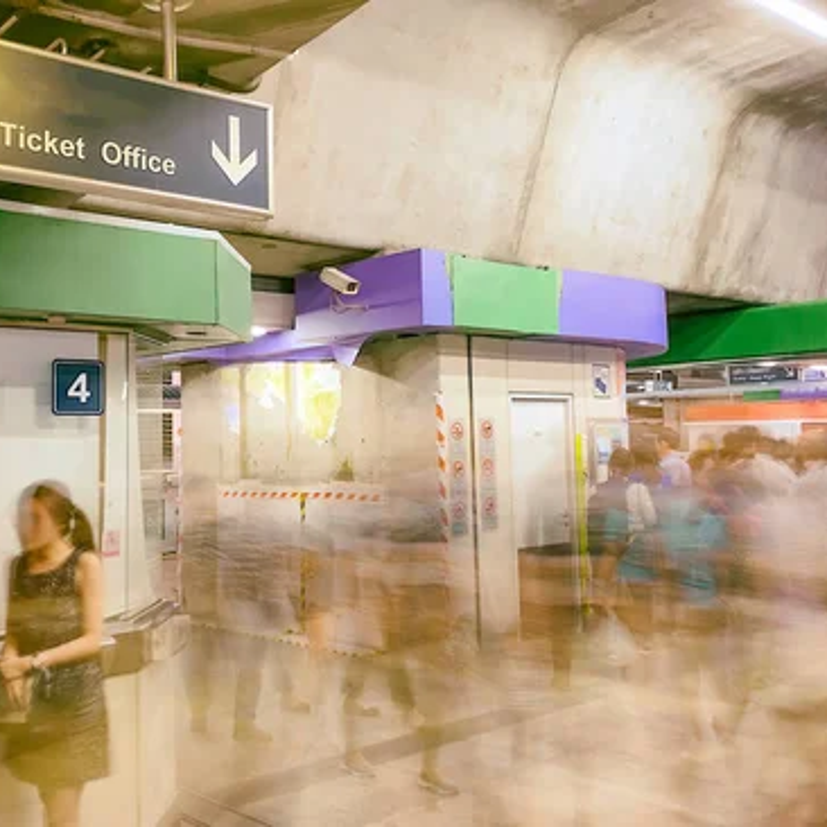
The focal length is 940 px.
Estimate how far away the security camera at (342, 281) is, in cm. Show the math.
Edges: (319, 270), (358, 292)
Actual size ≈ 36.0 cm
Apparent size = √((358 - 319)² + (292 - 270)²) = 45 px
Depth = focal length × actual size / apparent size = 940 × 36.0 / 45 = 752.0 cm
